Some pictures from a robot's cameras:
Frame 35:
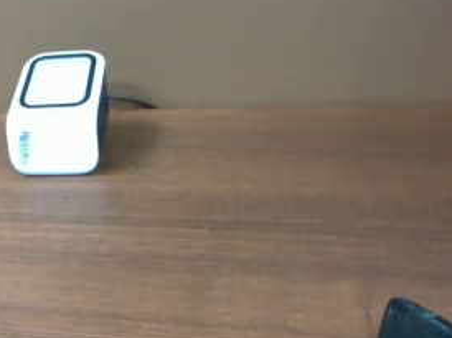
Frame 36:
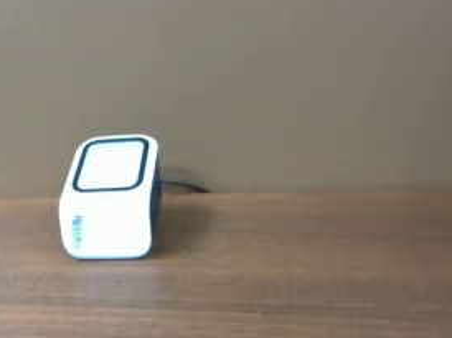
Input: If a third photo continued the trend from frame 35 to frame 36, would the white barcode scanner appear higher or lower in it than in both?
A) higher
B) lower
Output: B
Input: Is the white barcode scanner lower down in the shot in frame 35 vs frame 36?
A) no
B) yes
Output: A
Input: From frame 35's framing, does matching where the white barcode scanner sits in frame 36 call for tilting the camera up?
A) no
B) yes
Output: B
